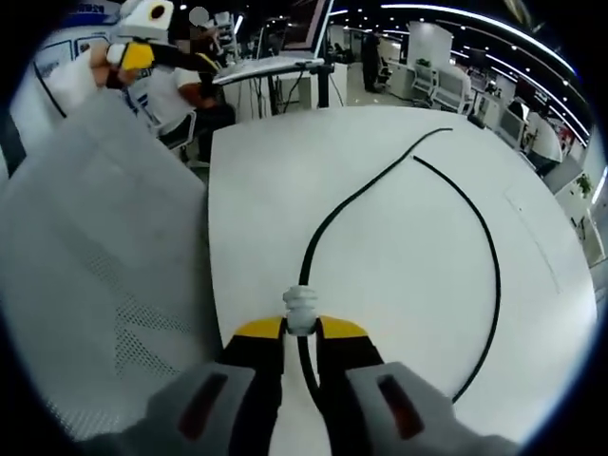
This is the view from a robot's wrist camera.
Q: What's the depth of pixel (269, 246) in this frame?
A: Approximately 223 millimetres.
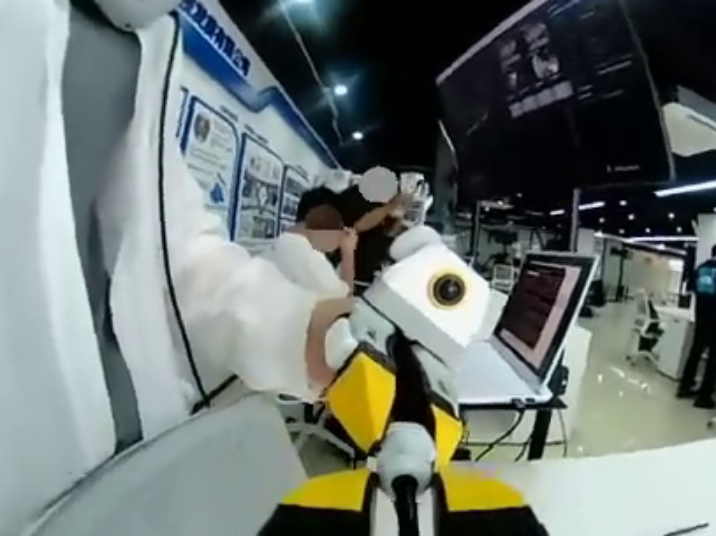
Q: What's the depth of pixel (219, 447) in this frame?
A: Approximately 265 millimetres.
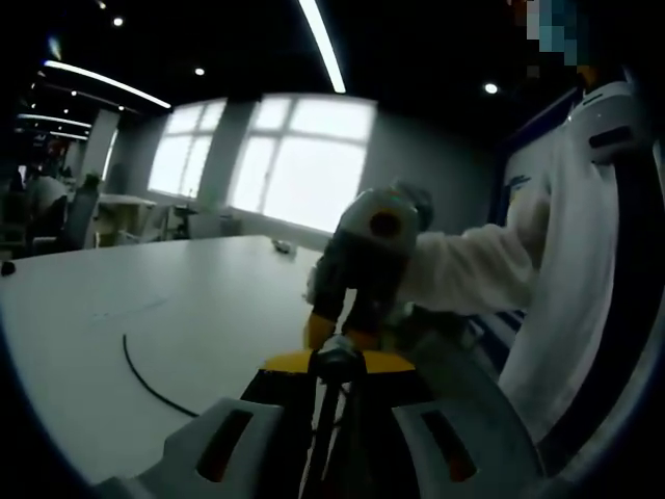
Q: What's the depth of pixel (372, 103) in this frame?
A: Approximately 2257 millimetres.
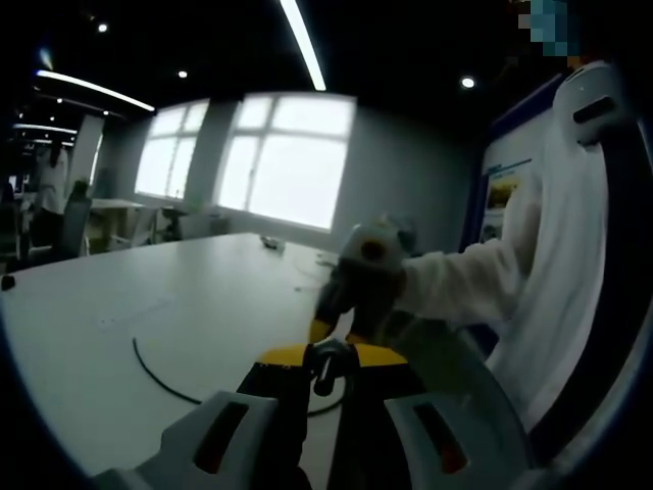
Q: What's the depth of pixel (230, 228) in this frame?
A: Approximately 2719 millimetres.
